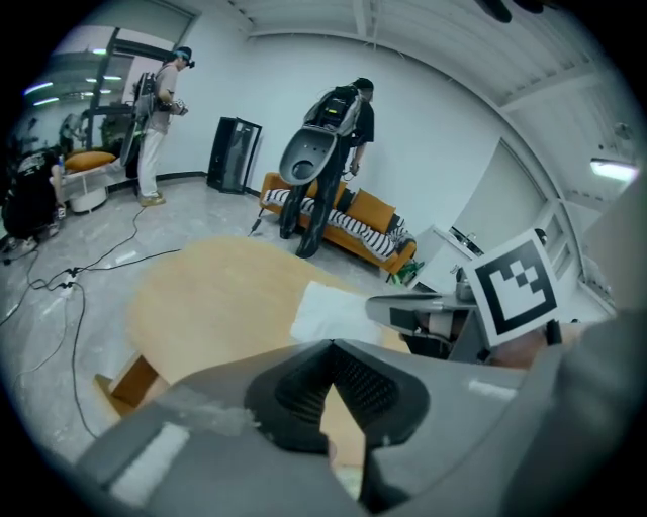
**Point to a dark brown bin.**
I'd need a view that shows the dark brown bin, and this one doesn't.

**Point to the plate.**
I can't answer that: there isn't a plate in the photo.

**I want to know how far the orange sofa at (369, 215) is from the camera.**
166.3 cm

